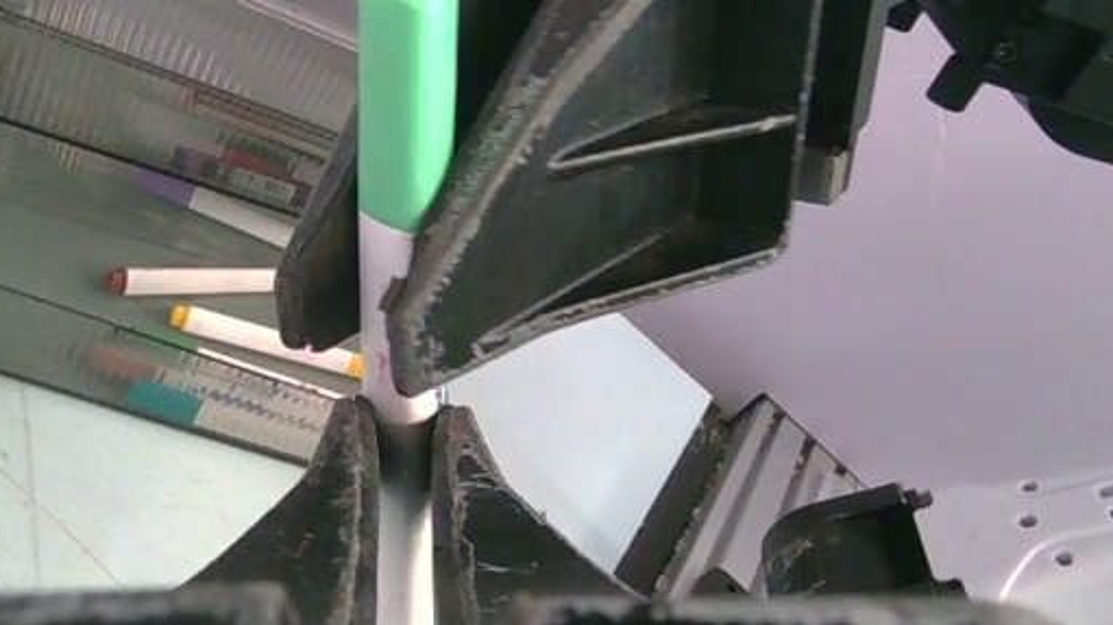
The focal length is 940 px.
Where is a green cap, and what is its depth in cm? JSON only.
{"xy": [408, 3], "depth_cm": 11.4}
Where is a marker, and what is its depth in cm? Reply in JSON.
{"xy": [203, 323], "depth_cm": 44.7}
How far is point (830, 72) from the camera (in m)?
0.160
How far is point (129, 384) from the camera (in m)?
0.401
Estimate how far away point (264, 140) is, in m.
0.432
